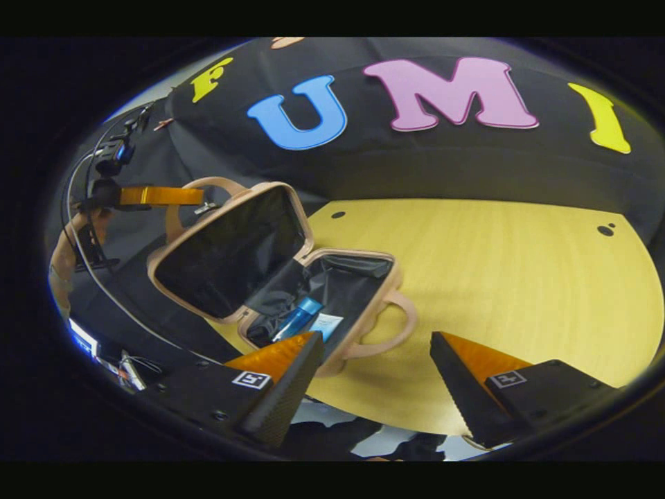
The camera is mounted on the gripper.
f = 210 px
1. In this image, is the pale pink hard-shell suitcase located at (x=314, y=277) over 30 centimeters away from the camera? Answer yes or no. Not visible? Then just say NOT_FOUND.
yes
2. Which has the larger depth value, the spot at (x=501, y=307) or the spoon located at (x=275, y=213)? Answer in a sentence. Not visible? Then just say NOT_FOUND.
NOT_FOUND
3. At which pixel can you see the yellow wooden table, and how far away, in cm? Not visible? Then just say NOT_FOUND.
(x=501, y=277), 29.8 centimeters
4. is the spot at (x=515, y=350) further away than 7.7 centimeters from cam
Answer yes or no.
yes
